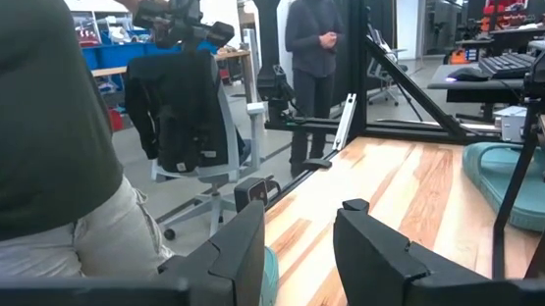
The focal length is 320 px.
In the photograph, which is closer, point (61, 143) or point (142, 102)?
point (61, 143)

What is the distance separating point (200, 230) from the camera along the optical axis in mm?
1898

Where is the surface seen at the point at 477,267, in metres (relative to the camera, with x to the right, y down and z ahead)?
(0.219, 0.122, 0.338)

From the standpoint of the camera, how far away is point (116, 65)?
3.00 m

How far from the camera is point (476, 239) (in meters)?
0.38

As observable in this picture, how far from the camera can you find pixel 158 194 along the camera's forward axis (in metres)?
2.43

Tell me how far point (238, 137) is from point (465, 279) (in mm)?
1712

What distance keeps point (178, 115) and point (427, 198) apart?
4.135 ft

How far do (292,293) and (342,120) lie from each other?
1.667 feet

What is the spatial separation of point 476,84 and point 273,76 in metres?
0.63

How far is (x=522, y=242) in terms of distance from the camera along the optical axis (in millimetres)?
369

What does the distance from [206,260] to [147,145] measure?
5.571 feet

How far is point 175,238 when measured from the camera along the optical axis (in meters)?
1.84

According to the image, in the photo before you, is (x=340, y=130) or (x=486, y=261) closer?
(x=486, y=261)

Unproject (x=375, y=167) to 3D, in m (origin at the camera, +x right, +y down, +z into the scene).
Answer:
(0.199, 0.028, 0.618)

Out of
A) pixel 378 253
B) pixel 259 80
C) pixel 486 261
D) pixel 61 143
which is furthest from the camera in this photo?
pixel 259 80

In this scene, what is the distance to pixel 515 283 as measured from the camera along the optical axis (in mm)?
36

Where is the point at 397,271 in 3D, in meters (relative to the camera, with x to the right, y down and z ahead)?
(0.025, 0.023, 0.063)

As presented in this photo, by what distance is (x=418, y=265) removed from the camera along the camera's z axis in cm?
6.3

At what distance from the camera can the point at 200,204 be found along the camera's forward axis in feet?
6.72

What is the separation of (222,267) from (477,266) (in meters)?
0.37

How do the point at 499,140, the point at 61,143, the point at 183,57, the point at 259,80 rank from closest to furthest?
the point at 61,143
the point at 499,140
the point at 259,80
the point at 183,57

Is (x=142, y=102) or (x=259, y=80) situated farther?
(x=142, y=102)
